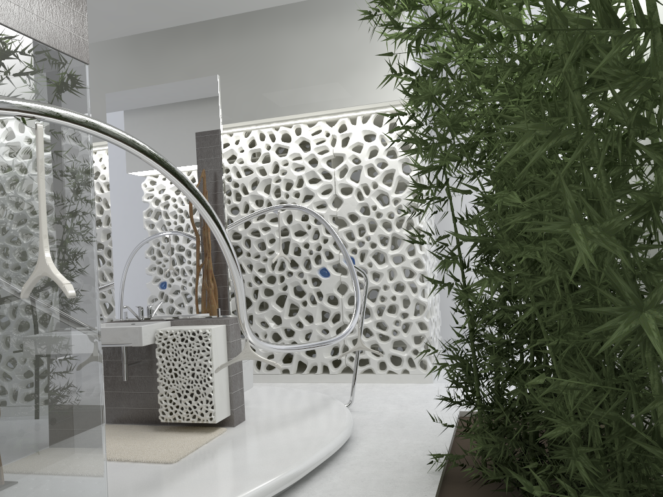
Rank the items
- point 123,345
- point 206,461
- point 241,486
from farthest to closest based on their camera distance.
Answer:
point 123,345 → point 206,461 → point 241,486

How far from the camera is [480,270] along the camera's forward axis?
378cm

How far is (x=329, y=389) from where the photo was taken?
642 cm

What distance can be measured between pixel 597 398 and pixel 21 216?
2473mm

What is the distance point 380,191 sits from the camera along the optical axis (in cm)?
665

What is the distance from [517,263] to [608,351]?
1.14 feet

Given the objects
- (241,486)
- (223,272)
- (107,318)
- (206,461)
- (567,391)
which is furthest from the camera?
(107,318)

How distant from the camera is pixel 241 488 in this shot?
3233mm

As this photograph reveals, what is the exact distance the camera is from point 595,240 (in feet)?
3.44

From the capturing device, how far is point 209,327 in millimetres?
4358

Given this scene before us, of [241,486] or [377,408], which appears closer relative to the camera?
[241,486]

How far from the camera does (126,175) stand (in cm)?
497

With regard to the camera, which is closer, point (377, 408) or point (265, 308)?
point (377, 408)

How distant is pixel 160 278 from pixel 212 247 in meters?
0.55

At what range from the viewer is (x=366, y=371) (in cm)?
680

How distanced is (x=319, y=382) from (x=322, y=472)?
2962mm

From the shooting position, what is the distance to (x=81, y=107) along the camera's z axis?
3.07 metres

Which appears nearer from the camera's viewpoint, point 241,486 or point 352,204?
point 241,486

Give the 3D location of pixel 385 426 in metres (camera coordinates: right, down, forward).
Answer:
(0.45, 1.50, 4.81)

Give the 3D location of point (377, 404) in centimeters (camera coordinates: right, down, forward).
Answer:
(45, 152, 561)

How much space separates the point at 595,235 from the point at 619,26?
1.26 ft

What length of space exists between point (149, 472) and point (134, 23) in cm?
451

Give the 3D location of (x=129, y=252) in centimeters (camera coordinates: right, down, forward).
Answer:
(-174, 3, 495)
